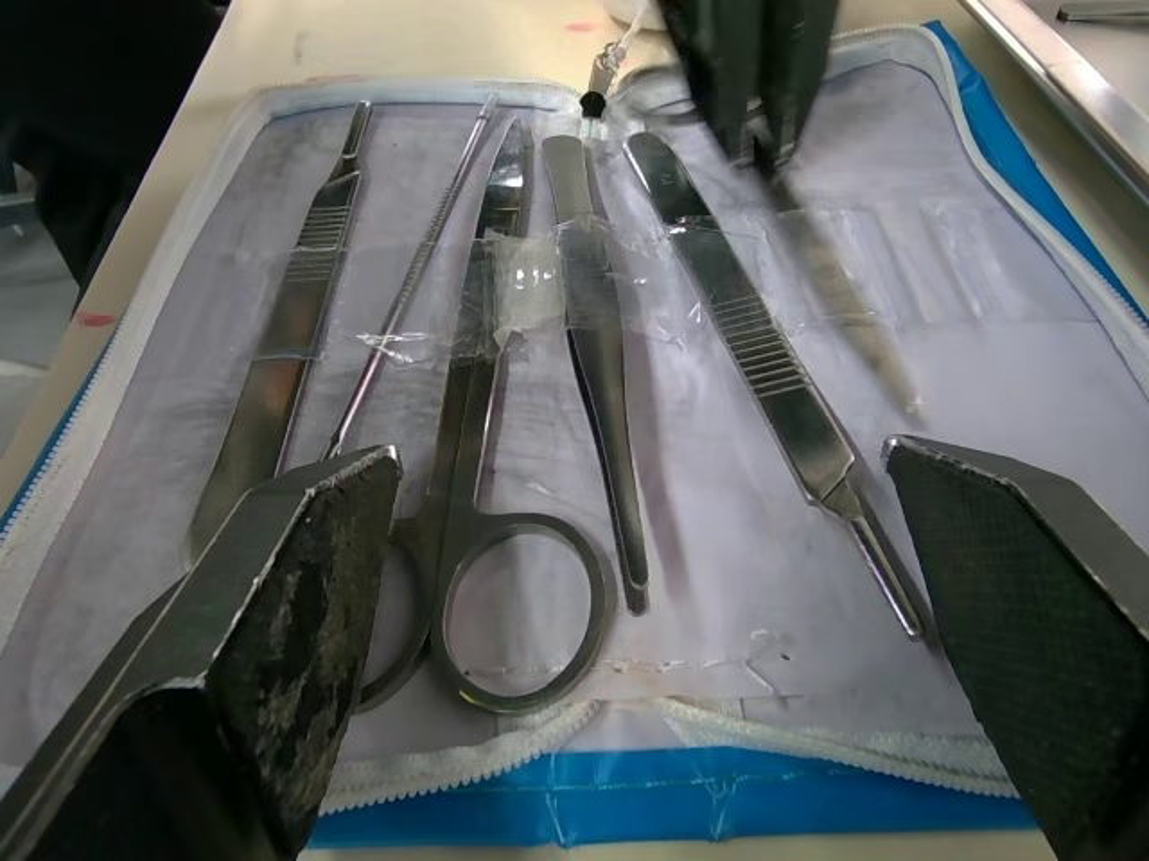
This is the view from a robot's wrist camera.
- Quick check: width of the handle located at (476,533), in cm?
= 2.2
